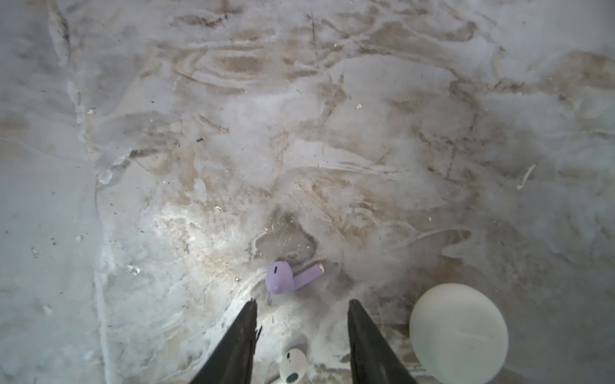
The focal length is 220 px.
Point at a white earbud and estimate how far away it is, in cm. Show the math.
Location: (292, 364)
Edges: (279, 365), (307, 366)
Apparent span = √((307 − 279)² + (366 − 365)²) = 28 px
True span ≈ 1.6 cm
Depth = focal length × true span ÷ apparent span = 220 × 1.6 ÷ 28 = 12.6 cm
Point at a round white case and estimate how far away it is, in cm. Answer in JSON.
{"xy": [458, 332], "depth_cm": 11.0}
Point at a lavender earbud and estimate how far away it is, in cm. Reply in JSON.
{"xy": [287, 279], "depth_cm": 12.0}
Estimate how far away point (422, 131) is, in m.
0.130
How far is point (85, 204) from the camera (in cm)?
12.3
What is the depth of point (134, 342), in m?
0.124
